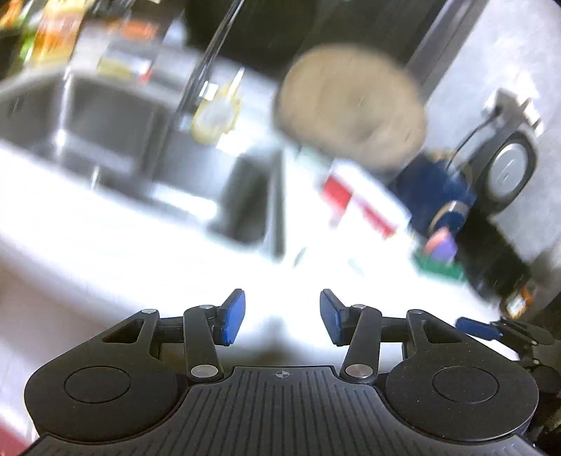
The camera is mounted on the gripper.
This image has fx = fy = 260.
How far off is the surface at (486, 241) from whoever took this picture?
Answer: 55.1 cm.
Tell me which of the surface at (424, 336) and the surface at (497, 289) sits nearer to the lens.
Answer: The surface at (424, 336).
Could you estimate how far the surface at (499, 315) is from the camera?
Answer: 57.1 cm.
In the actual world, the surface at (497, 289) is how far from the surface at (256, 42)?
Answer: 89.0 cm.
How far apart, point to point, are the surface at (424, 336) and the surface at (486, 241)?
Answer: 70.1 cm.
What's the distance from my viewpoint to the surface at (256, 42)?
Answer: 51.2 cm.
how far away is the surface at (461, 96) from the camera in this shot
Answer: 57.1 cm.
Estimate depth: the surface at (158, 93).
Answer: 51.5 cm.
